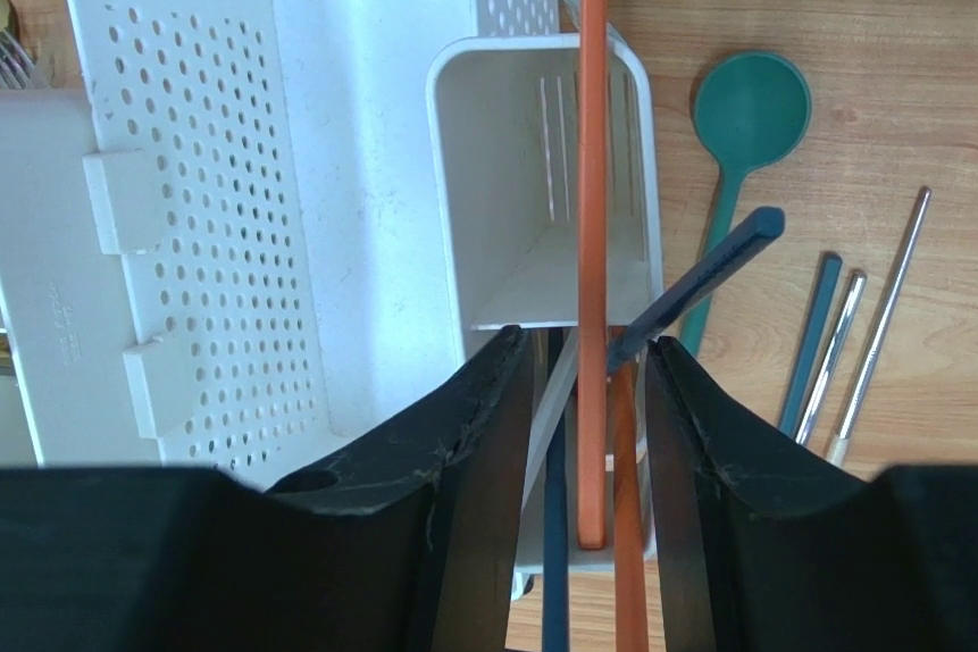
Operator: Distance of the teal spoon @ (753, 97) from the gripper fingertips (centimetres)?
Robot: 15.1 cm, roughly.
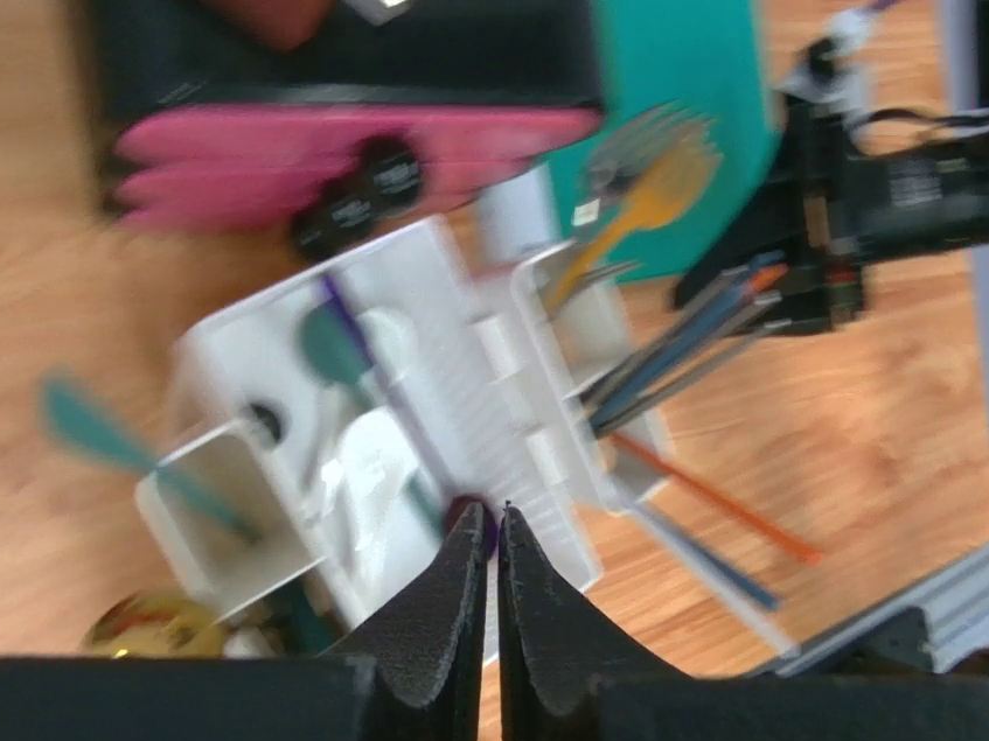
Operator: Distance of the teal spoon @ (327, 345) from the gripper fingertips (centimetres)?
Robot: 26.9 cm, roughly.
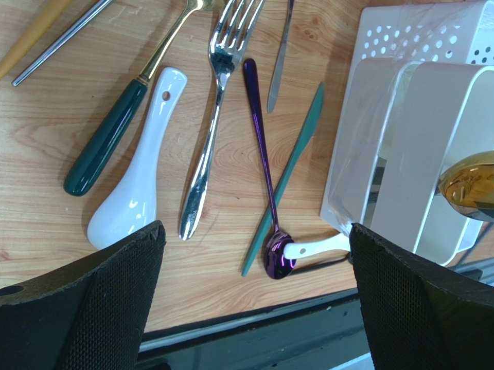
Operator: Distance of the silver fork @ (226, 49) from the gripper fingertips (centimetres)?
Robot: 14.4 cm, roughly.
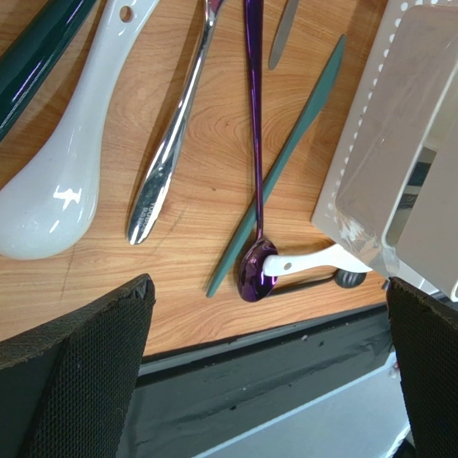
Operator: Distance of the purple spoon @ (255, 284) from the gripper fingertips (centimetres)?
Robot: 15.8 cm, roughly.
